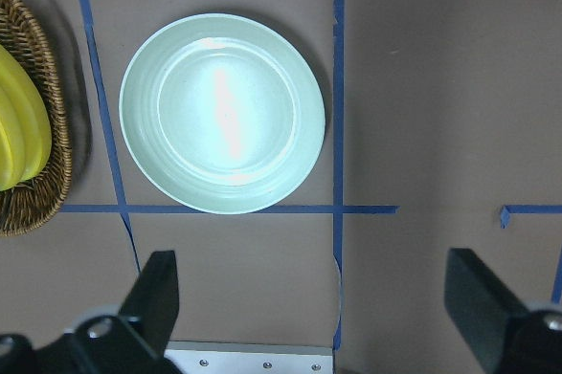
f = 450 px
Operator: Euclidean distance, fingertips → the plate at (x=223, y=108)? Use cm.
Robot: Roughly 29.6 cm.
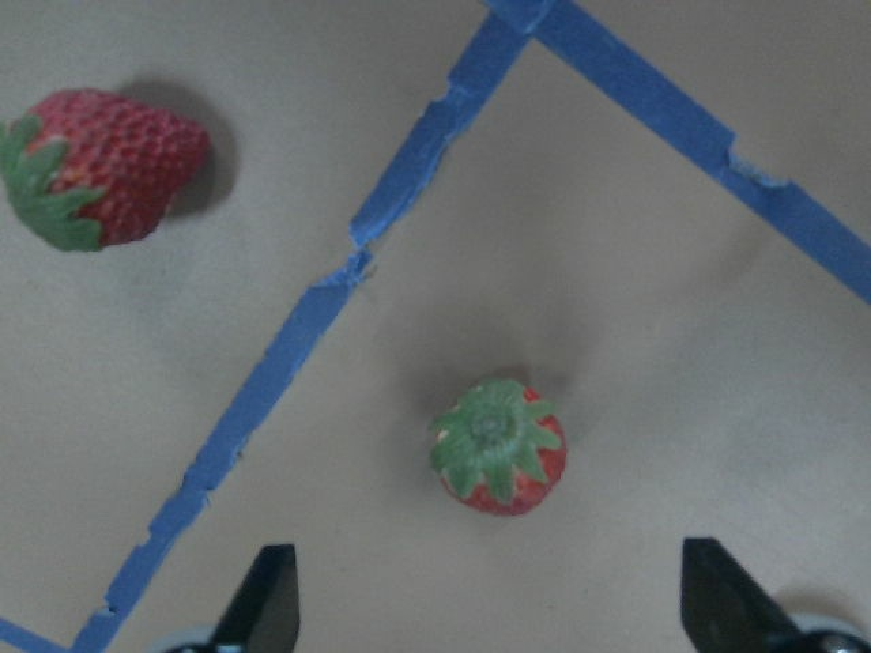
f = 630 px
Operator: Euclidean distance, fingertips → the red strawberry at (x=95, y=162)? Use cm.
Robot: Roughly 12.4 cm.
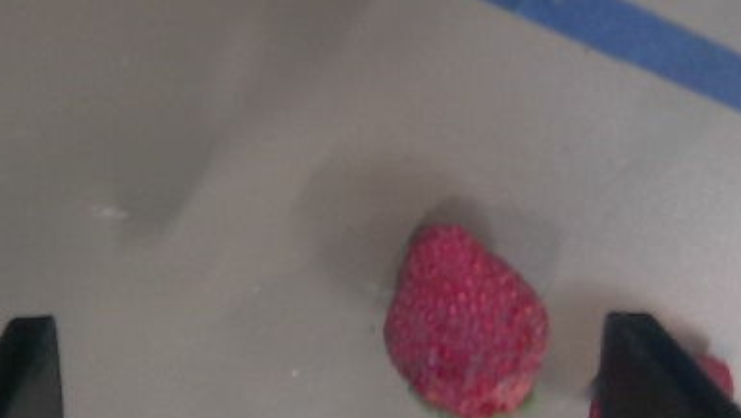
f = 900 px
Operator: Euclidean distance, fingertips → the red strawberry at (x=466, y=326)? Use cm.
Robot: Roughly 2.8 cm.
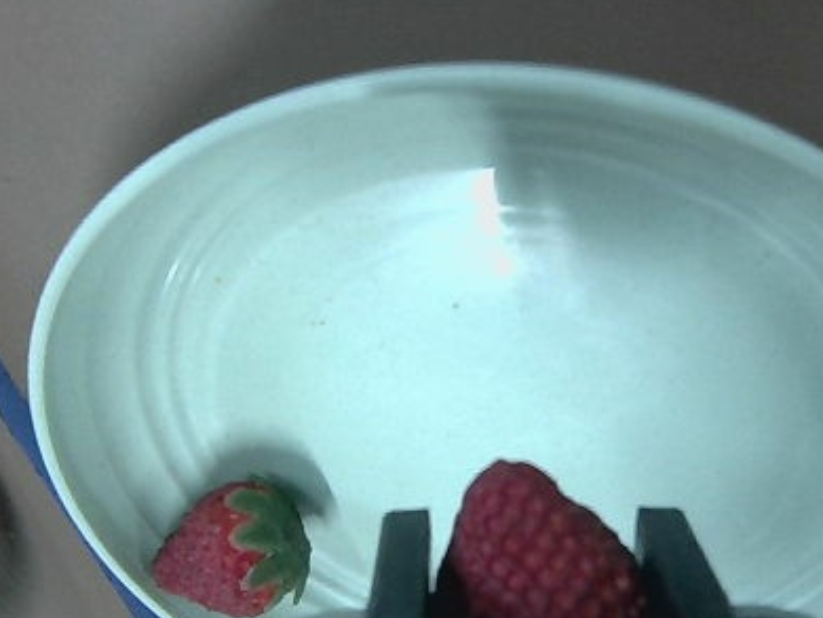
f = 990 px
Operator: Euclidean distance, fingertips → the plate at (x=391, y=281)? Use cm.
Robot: Roughly 5.9 cm.
